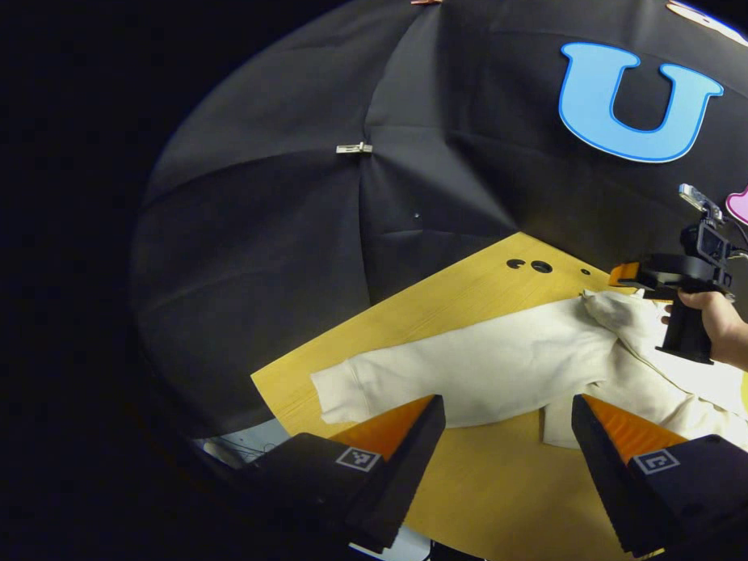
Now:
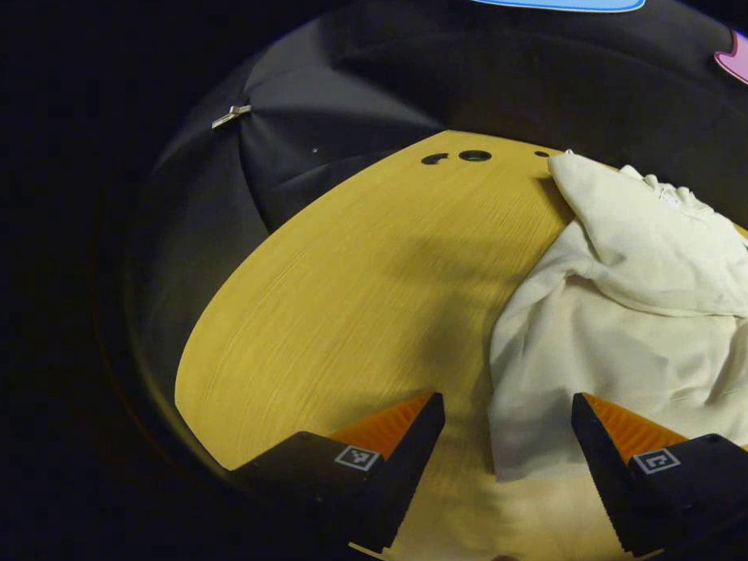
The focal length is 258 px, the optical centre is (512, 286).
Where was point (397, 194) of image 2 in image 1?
[493, 285]
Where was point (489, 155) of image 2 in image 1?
[550, 268]
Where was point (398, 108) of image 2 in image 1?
[488, 202]
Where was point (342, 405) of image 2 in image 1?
[467, 398]
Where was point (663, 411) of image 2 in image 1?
hidden
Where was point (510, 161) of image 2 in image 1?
[564, 277]
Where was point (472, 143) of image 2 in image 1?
[539, 252]
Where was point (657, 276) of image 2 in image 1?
[637, 362]
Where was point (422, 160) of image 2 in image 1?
[506, 259]
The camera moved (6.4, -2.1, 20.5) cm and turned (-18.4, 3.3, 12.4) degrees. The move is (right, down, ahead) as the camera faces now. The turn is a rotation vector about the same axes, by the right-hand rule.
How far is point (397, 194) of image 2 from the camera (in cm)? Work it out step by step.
In image 1: (493, 285)
Lens distortion: too large to triangulate
Estimated depth ≈ 29.5 cm
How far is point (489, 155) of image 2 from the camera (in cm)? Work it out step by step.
In image 1: (550, 268)
Lens distortion: too large to triangulate
Estimated depth ≈ 39.4 cm
